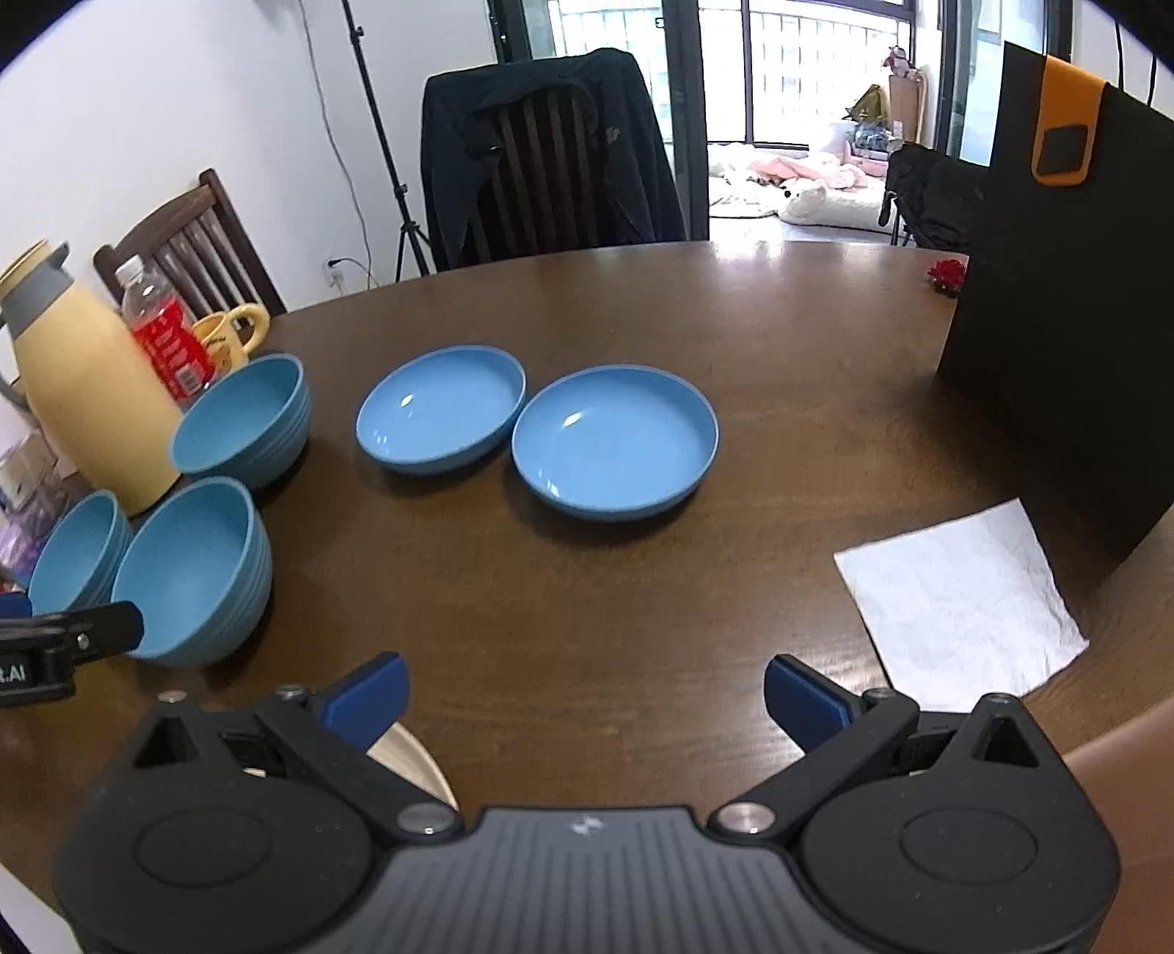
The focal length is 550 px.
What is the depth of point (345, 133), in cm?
119.9
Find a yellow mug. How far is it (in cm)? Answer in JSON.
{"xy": [218, 332], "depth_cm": 51.4}
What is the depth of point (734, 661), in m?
0.298
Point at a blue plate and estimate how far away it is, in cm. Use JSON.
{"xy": [617, 442], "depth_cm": 39.9}
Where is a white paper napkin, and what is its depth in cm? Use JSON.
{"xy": [960, 604], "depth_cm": 29.2}
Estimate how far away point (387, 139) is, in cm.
126.6
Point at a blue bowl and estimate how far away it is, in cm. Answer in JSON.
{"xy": [258, 412], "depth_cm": 45.9}
